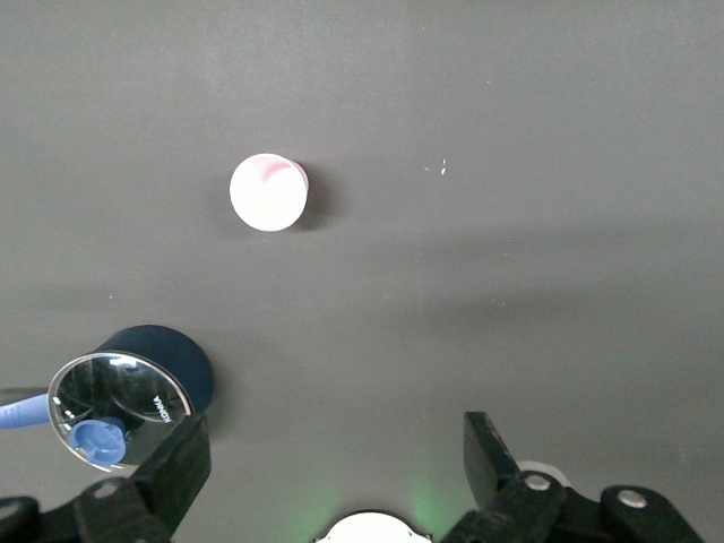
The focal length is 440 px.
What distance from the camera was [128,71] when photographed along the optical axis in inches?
18.67

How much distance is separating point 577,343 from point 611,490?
1.658ft

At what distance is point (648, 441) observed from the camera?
0.604m

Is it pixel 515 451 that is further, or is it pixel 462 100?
pixel 515 451

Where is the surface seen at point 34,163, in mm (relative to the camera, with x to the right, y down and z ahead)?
(-387, -132, 509)

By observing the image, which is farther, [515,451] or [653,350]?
[515,451]

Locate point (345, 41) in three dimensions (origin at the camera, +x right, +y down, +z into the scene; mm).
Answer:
(-21, -248, 459)

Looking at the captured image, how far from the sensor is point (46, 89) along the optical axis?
482 millimetres

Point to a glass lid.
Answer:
[126,396]

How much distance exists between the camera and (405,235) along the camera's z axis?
20.63 inches

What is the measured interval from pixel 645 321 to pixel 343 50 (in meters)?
0.487

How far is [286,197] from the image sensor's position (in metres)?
0.459

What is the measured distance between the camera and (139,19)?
1.502 ft

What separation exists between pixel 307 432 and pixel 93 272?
352 mm

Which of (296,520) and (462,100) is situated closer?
(462,100)

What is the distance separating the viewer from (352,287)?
0.547 meters

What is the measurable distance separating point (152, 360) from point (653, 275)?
0.602 m

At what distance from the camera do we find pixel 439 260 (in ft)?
1.747
